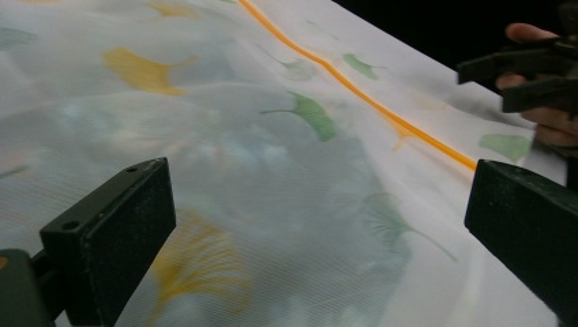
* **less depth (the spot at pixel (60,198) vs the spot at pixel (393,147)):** The spot at pixel (60,198)
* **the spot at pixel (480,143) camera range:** 11.9 inches
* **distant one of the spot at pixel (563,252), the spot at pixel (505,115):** The spot at pixel (505,115)
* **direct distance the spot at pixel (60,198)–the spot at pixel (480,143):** 13.6 inches
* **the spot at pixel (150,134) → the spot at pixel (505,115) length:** 16.1 inches
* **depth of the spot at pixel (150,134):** 5.9 inches
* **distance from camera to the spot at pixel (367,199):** 7.6 inches
